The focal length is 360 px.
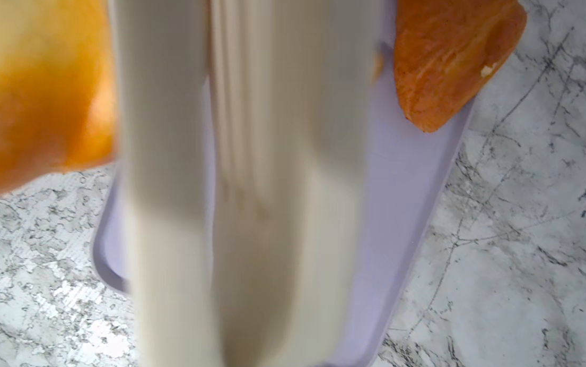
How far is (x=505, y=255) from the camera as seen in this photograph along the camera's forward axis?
0.358m

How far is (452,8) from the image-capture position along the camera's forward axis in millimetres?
305

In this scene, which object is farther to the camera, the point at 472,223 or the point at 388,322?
the point at 472,223

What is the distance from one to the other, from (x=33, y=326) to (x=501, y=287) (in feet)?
1.407

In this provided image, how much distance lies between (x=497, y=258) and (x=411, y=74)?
17.4 centimetres

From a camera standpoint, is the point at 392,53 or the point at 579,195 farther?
the point at 579,195

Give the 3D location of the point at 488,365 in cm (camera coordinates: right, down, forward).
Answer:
(17.2, 15.7, 35.3)

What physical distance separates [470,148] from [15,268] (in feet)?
1.387

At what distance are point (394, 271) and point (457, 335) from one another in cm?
8.2

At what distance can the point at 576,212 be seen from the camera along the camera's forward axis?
1.217ft

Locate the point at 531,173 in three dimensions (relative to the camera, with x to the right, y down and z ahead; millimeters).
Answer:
(202, -5, 365)

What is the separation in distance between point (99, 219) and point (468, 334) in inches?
13.75

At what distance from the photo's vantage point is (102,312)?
0.291m

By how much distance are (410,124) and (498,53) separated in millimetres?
74

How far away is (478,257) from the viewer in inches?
13.93

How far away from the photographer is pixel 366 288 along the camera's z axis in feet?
1.084

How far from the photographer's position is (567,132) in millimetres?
372

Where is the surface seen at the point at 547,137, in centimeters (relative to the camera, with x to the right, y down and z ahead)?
(21.5, -3.4, 36.9)

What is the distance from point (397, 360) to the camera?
338 mm

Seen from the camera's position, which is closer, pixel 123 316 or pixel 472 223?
pixel 123 316

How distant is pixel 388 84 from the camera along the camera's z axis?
341mm
